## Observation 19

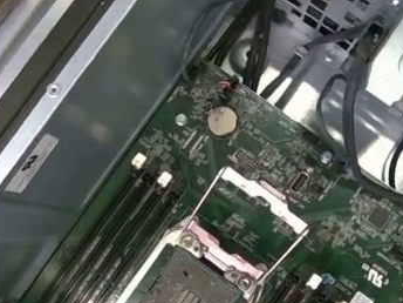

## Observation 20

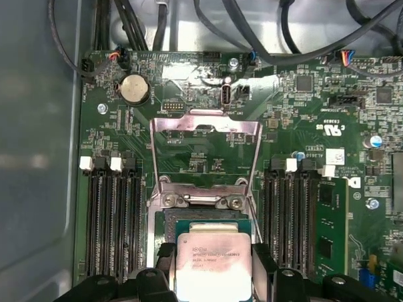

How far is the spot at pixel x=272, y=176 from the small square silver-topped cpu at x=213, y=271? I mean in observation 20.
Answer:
7.4 centimetres.
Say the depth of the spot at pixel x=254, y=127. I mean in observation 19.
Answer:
31.9 centimetres.
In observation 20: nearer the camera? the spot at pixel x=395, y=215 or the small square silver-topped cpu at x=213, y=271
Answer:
The small square silver-topped cpu at x=213, y=271.
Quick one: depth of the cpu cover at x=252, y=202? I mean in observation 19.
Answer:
31.0 centimetres.
